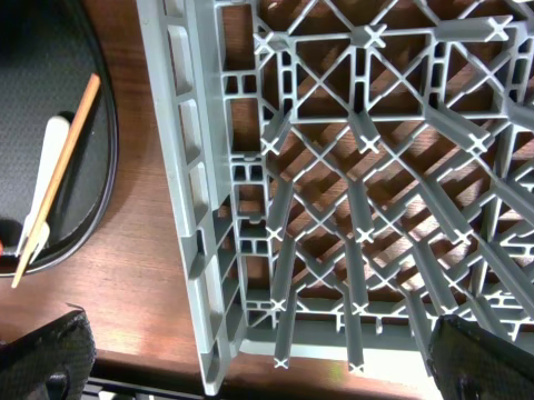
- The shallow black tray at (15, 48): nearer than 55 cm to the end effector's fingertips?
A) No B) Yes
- B
